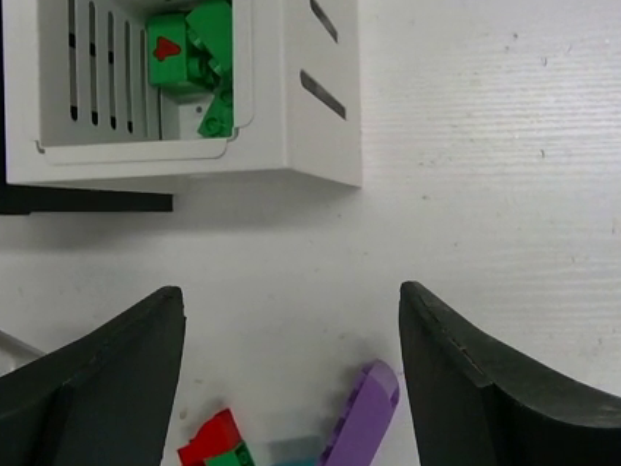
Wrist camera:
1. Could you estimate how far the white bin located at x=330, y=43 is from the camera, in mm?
237mm
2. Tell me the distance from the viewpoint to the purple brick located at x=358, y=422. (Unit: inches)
10.9in
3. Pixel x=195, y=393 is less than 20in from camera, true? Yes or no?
yes
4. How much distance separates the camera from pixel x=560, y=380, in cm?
8.5cm
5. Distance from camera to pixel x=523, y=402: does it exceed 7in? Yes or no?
no
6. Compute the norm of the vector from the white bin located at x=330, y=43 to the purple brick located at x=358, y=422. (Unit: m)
0.174m
